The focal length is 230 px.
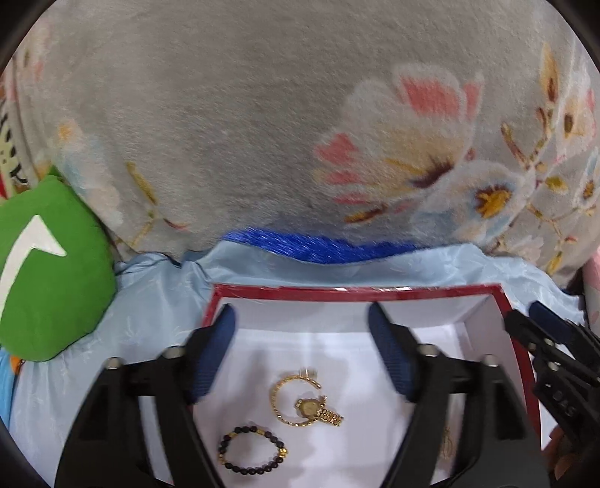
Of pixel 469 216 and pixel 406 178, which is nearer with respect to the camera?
pixel 406 178

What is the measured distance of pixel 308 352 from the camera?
244 millimetres

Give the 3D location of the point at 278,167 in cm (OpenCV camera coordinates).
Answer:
(-2.3, -8.2, 23.8)

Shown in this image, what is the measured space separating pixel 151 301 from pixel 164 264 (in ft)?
0.253

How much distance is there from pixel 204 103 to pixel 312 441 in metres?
0.348

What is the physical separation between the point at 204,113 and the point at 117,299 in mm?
320

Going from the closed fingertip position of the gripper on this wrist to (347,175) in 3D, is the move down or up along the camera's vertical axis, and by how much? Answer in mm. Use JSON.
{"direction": "up", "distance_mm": 109}

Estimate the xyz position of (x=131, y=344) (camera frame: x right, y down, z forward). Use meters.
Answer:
(-0.223, 0.133, 0.224)

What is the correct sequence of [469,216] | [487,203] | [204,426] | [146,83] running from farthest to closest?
[469,216] > [487,203] > [204,426] > [146,83]

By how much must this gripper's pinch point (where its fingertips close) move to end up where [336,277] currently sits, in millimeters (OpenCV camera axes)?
(44, 5, 139)

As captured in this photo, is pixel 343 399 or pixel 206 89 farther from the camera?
pixel 343 399

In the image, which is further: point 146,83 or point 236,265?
point 236,265

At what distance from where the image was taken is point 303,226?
308 millimetres

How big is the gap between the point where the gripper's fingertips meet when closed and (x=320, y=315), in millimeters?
108

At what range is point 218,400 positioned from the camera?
0.645 feet

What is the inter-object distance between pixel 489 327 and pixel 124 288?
54.6cm

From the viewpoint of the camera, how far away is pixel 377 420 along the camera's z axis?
184mm

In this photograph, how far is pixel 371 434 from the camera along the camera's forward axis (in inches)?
6.80

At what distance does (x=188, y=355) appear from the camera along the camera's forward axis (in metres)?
0.073

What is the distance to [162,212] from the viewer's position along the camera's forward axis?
10.83 inches

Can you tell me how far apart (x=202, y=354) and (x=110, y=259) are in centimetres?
36.1

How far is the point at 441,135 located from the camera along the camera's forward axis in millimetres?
186

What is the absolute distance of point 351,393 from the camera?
0.687 ft

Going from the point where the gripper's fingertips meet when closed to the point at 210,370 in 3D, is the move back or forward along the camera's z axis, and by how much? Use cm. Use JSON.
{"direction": "back", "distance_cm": 5.2}

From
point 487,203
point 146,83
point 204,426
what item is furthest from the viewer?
point 487,203

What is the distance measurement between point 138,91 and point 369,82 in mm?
222

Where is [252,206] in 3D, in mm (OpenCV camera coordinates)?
(-59, -47, 284)
